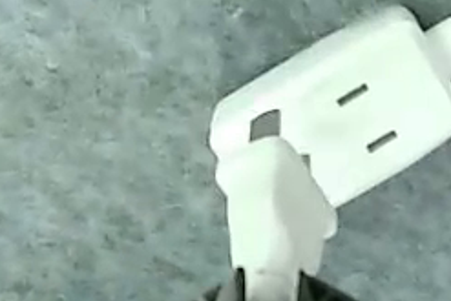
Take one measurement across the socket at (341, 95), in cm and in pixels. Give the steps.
Actual size ~ 3.3 cm
Endpoints: (311, 46), (390, 176)
Apparent size = sqrt((390 - 311)**2 + (176 - 46)**2) = 152 px
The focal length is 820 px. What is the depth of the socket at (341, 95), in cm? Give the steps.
Depth = focal length * actual size / apparent size = 820 * 3.3 / 152 = 17.8 cm
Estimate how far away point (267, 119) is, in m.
0.17
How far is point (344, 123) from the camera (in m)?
0.17
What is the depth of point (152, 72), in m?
0.19
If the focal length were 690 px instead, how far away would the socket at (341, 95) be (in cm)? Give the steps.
Depth = focal length * actual size / apparent size = 690 * 3.3 / 152 = 15.0 cm
